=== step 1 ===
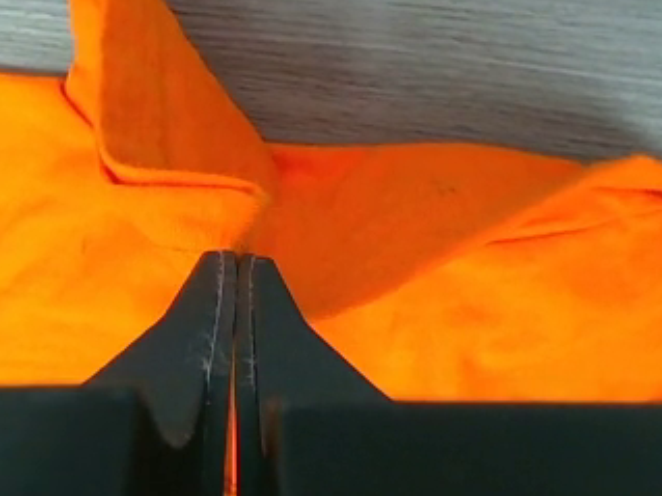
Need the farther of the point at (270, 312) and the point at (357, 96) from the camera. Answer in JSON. {"estimate": "point at (357, 96)"}
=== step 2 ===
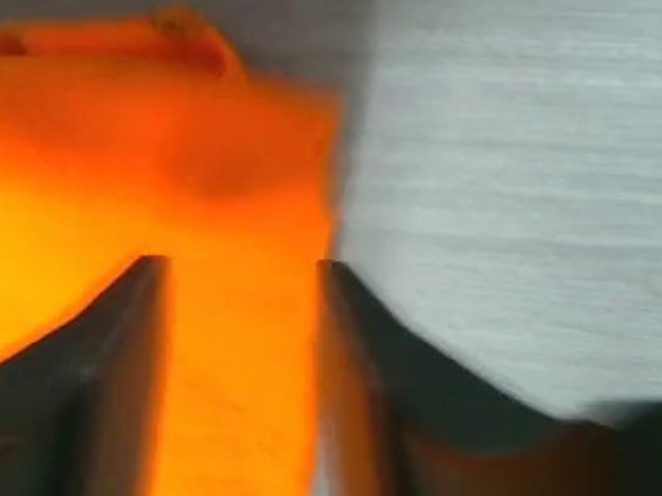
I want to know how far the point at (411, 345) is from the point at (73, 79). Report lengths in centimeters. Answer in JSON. {"estimate_cm": 11.6}
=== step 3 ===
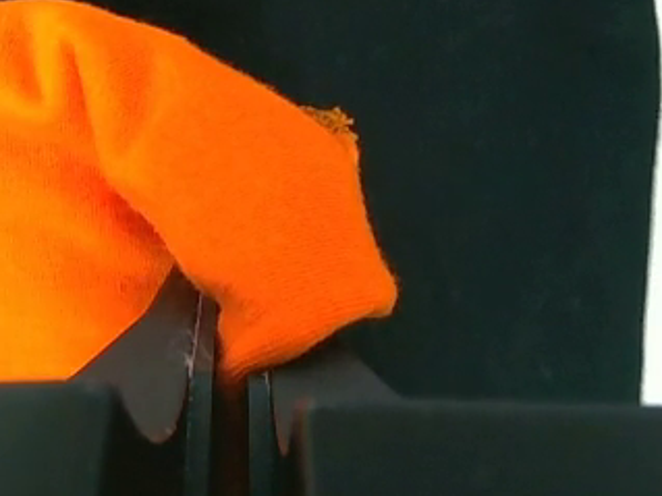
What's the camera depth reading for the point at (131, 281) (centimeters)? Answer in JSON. {"estimate_cm": 14.3}
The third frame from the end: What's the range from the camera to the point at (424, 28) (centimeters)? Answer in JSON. {"estimate_cm": 24.5}
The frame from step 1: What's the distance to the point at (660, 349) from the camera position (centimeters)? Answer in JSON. {"estimate_cm": 25.8}
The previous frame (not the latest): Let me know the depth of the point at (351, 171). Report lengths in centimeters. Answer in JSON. {"estimate_cm": 21.1}
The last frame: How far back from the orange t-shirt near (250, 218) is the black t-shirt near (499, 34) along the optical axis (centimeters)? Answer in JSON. {"estimate_cm": 7.2}
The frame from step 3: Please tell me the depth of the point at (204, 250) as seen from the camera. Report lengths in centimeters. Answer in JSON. {"estimate_cm": 10.4}
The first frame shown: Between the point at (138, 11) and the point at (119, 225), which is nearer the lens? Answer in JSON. {"estimate": "point at (138, 11)"}
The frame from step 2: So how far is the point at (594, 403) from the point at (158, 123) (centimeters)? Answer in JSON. {"estimate_cm": 15.2}
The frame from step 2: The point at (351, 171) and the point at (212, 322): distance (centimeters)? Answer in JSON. {"estimate_cm": 5.4}
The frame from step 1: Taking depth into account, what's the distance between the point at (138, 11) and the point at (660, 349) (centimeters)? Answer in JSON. {"estimate_cm": 18.5}
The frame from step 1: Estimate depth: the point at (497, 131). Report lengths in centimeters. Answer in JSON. {"estimate_cm": 25.1}
